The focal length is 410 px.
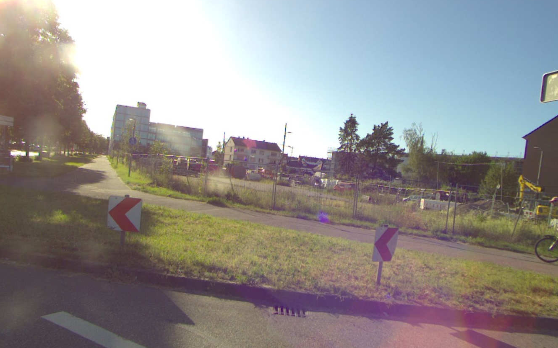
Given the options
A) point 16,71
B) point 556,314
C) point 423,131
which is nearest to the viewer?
point 556,314

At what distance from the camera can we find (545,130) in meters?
50.0

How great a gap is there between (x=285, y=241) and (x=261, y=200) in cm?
898

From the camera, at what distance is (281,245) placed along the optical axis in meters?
9.07

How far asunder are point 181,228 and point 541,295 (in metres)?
7.34

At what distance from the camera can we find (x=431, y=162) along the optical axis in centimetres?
7001

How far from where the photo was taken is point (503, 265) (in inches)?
440

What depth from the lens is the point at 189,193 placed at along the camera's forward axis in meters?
20.5

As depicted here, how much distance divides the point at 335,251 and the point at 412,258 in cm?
180

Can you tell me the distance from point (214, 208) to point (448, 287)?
11.4 metres

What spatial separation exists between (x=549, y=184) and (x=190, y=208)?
48.3 meters

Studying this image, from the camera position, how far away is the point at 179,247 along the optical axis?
23.3 ft

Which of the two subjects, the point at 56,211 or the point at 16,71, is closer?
the point at 56,211

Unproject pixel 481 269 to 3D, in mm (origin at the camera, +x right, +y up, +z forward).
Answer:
(4375, -1999, 9013)

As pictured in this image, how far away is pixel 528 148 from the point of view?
51109 mm

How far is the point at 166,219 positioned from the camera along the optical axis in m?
11.1

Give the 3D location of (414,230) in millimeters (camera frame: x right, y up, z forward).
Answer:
(5111, -2094, 15749)

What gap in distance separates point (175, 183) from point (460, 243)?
1409cm

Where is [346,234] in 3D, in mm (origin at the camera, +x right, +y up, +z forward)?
(2220, -1921, 13587)

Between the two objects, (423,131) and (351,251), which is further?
(423,131)

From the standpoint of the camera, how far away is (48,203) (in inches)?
474

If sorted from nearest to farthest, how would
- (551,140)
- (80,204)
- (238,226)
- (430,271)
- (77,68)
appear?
(430,271) → (238,226) → (80,204) → (77,68) → (551,140)
